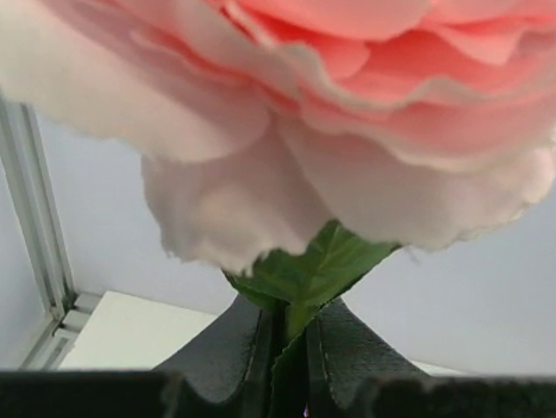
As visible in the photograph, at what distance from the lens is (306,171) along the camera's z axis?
72 millimetres

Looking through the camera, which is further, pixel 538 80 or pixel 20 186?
pixel 20 186

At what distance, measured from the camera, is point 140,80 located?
0.068 metres

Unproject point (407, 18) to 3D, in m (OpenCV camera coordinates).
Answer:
(0.016, -0.023, 0.066)

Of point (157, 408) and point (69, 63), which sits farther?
point (69, 63)

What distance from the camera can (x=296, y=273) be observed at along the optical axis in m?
0.092

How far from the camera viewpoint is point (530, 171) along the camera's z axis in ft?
0.233

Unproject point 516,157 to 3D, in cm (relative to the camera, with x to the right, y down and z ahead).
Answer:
(3.1, -0.7, 6.9)

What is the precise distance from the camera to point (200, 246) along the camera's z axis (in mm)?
74

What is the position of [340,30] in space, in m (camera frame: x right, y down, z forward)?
(0.008, -0.022, 0.067)

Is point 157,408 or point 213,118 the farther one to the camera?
point 213,118

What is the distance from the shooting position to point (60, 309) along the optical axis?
702 mm

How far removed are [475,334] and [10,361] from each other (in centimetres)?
53.4

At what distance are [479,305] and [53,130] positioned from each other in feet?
1.584

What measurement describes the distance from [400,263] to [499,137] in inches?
20.27

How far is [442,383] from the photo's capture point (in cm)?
3.3

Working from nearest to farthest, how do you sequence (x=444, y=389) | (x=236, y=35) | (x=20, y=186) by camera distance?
(x=444, y=389), (x=236, y=35), (x=20, y=186)

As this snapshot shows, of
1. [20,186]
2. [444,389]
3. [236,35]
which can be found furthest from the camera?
[20,186]

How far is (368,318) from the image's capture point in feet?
2.072

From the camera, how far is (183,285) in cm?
67.5

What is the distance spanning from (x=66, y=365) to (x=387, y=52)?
638 millimetres
